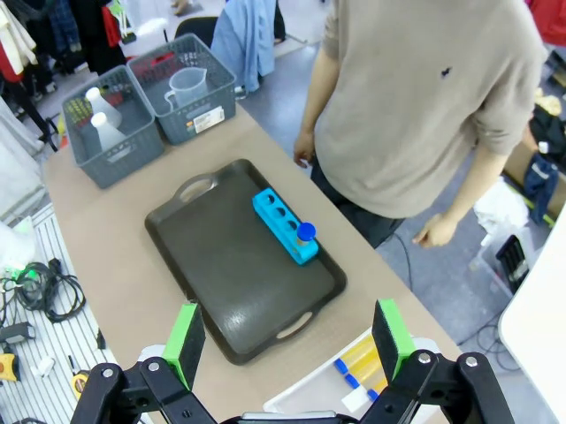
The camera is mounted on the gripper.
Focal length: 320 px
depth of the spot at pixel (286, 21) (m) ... 2.549
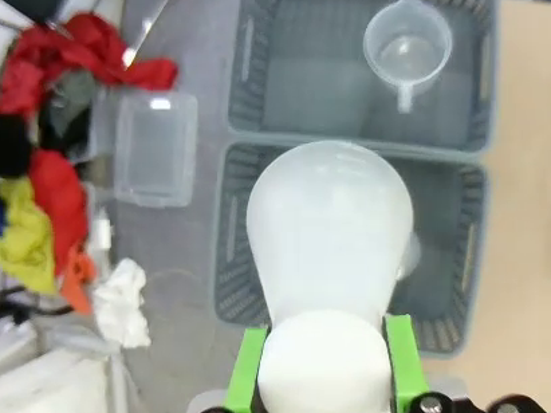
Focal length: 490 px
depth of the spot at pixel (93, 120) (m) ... 1.609
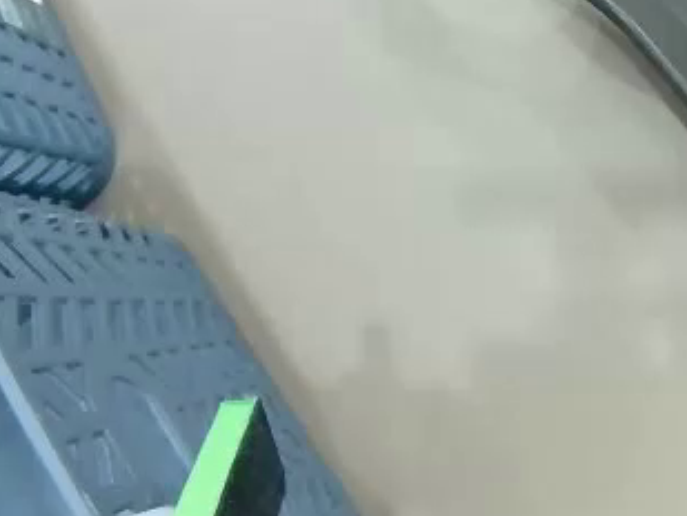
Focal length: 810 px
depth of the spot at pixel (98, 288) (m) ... 0.204
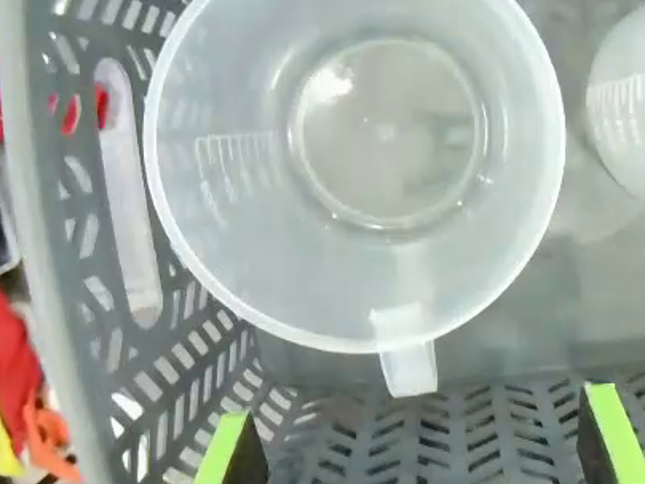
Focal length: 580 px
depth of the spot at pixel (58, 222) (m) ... 0.140
